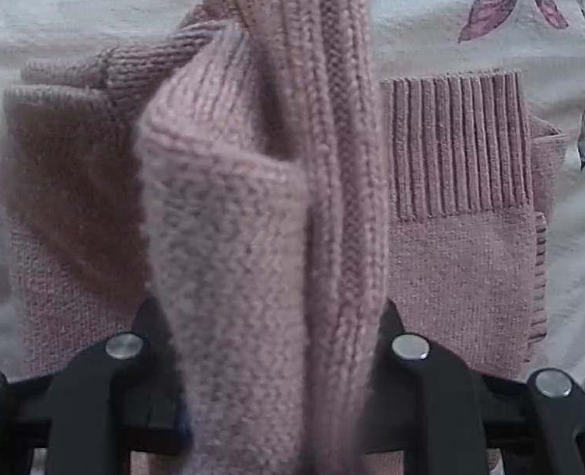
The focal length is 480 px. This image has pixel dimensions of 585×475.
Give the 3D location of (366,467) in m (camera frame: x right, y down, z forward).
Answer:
(0.015, 0.046, 0.087)

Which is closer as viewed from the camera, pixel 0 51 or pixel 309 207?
pixel 309 207

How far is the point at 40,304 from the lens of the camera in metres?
0.18

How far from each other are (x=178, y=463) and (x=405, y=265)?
0.646 ft

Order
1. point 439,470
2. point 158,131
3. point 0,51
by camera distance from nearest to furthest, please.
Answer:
point 439,470 → point 158,131 → point 0,51

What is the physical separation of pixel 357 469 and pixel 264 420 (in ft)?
0.07

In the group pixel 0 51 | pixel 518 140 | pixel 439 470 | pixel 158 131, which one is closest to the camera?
pixel 439 470

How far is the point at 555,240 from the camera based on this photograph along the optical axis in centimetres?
30.1

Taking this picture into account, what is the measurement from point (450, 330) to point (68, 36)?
0.27 metres

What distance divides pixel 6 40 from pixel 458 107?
0.25 meters

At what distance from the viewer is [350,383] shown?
87mm

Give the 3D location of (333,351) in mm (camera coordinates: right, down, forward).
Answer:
(8, 21, 88)

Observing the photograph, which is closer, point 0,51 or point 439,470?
point 439,470

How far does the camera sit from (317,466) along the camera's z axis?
0.296 feet

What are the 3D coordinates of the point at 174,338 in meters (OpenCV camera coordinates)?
(-0.021, 0.019, 0.084)

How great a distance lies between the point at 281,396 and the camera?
3.30 inches

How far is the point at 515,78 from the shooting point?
24.8 cm

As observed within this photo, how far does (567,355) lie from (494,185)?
0.17m

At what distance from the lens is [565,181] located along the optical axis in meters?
0.29

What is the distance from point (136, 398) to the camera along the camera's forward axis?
0.264 feet

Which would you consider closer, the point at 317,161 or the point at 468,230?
the point at 317,161

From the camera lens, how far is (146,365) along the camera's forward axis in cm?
8.4

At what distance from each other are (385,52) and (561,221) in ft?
0.58
